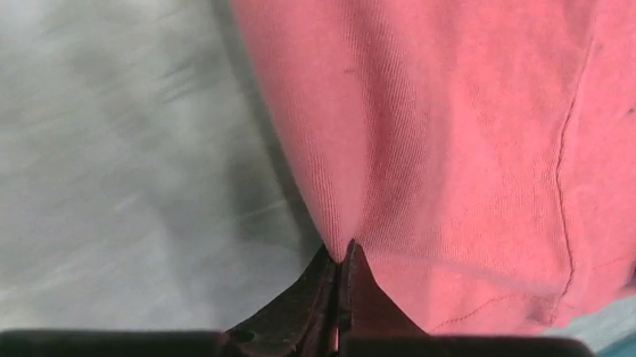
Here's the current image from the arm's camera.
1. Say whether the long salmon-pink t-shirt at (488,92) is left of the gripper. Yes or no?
no
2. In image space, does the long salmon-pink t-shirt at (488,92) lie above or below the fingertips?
above
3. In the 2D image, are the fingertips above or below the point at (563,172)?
below
